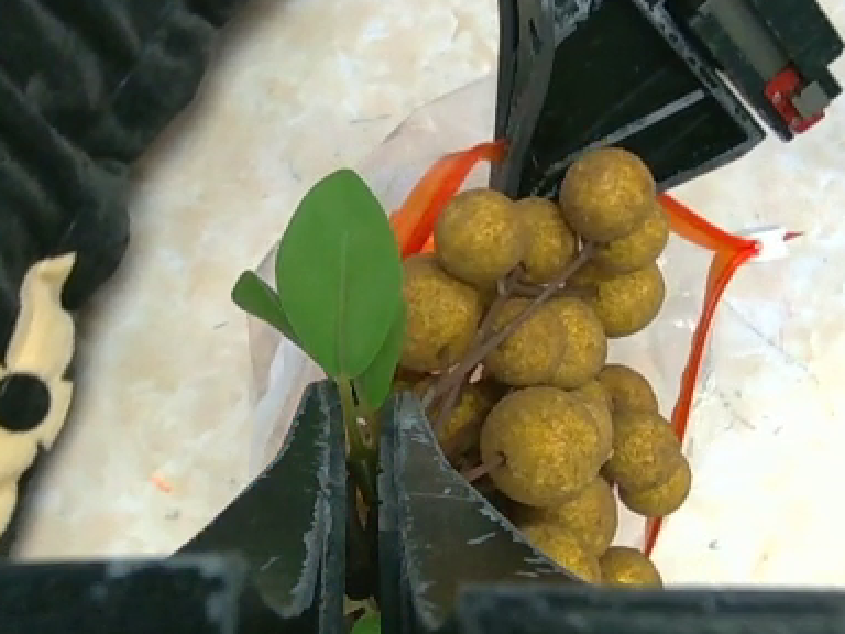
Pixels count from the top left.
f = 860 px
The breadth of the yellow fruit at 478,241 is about 1.9 centimeters.
